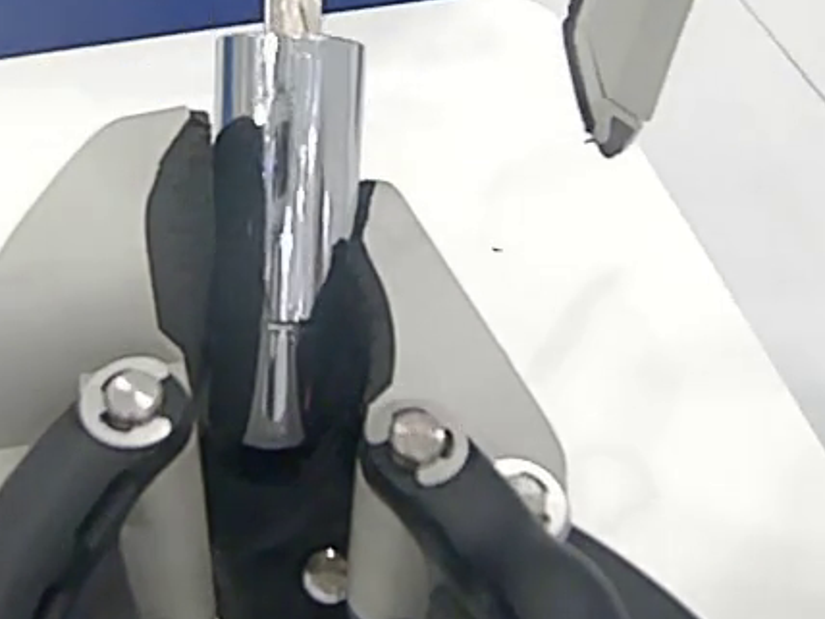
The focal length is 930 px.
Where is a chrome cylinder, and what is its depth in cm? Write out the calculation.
Pixel: (301, 87)
Edges: (274, 447), (291, 36)
Apparent span = √((291 − 274)² + (447 − 36)²) = 411 px
Real span ≈ 4.9 cm
Distance = focal length × real span ÷ apparent span = 930 × 4.9 ÷ 411 = 11.1 cm
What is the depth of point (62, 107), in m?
0.596
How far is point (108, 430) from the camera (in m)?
0.082
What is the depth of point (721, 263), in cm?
123.7
